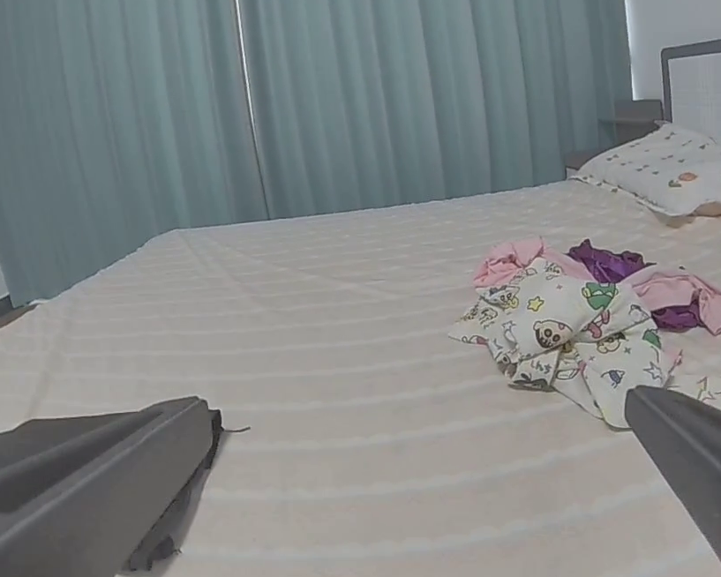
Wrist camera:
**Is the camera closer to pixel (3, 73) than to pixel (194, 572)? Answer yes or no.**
no

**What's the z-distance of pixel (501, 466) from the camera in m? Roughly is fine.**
0.5 meters from the camera.

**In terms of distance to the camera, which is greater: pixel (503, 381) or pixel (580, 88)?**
Pixel (580, 88) is more distant.

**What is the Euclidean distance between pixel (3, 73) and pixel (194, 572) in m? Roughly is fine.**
It's about 2.5 meters.

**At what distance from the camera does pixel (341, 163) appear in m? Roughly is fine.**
It's roughly 1.9 meters from the lens.

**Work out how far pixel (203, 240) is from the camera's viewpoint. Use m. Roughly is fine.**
Around 1.5 meters.

